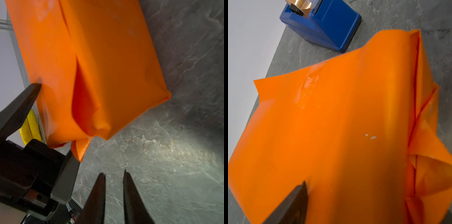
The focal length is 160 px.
> Based on the wrist camera, what up or down move of the end effector aligns it with the blue tape dispenser located at x=323, y=20? Report lengths in centimetres.
up: 8.8
> Based on the wrist camera, what up or down move of the end effector aligns it with the paper located at x=337, y=124? Report lengths in centimetres.
up: 3.1
> Give the lateral move that would center the gripper on the paper located at x=337, y=124. Report lengths in centimetres.
left: 1.2
